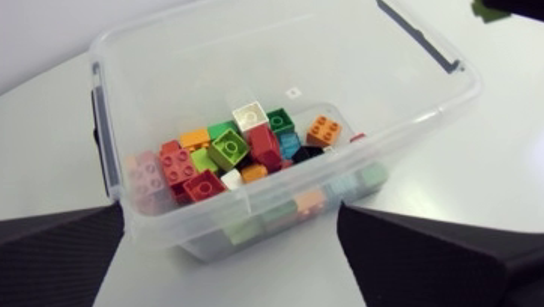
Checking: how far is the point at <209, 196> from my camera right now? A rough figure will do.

~33 cm

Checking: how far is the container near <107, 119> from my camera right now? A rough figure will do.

~21 cm

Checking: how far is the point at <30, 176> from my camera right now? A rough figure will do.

~37 cm

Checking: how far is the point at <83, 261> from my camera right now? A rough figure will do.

~7 cm

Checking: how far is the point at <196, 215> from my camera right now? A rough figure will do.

~17 cm

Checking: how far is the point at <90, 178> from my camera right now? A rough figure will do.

~37 cm

